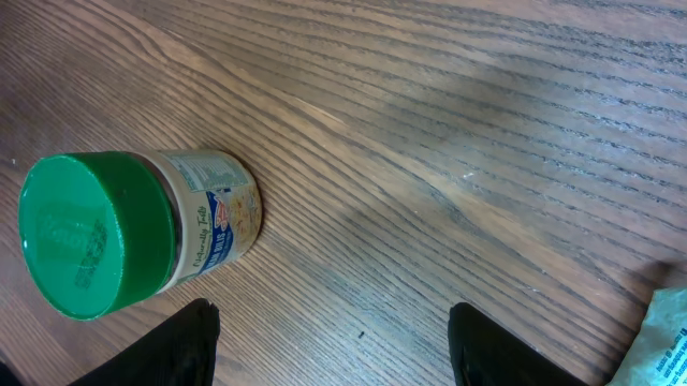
Who is nearer to the camera, the jar near (118, 232) or point (446, 31)? Answer in a sentence. Of the jar near (118, 232) and point (446, 31), the lower depth value goes to the jar near (118, 232).
